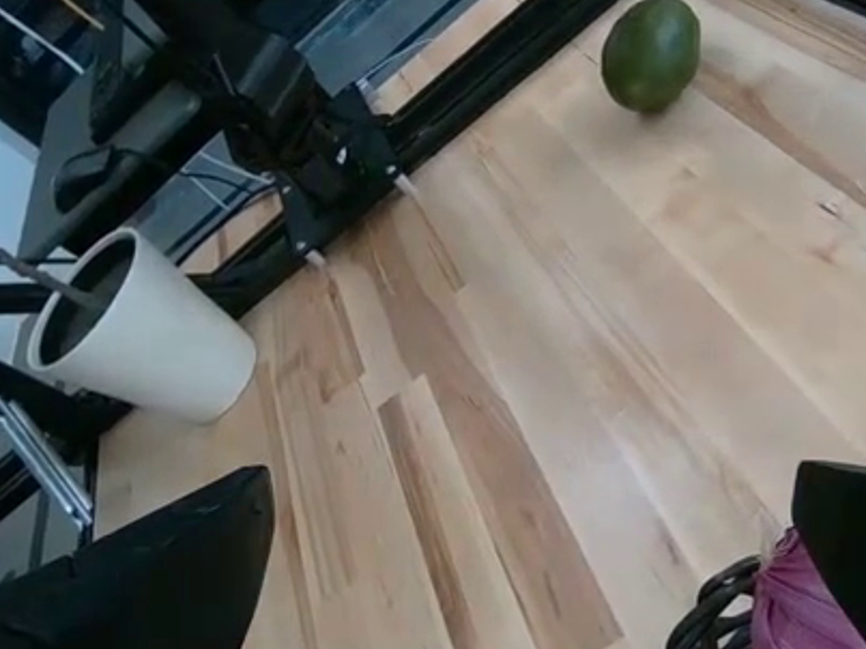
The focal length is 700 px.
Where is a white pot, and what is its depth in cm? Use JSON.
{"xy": [162, 357], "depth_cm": 53.9}
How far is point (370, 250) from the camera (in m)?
0.608
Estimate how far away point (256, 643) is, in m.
0.452
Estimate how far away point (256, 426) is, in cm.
57.2
